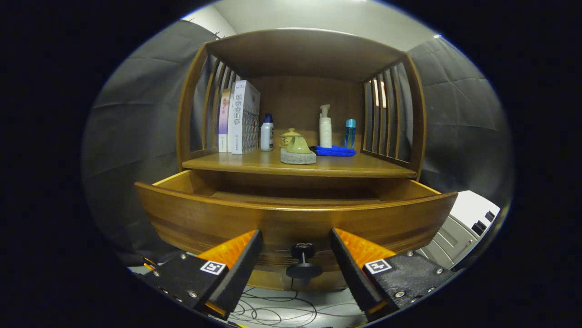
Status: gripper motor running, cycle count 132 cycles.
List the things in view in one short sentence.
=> There is a wooden cabinet with an open drawer, some upright books or boxes, a few bottles, a yellowish-green object on a grey base, a bright blue item and two gripper fingers.
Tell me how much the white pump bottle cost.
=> Can't tell from the photo.
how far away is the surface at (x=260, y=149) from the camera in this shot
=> about 51.5 cm
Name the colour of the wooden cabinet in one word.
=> Brown
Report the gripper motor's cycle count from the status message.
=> The cycle count is 132 cycles.
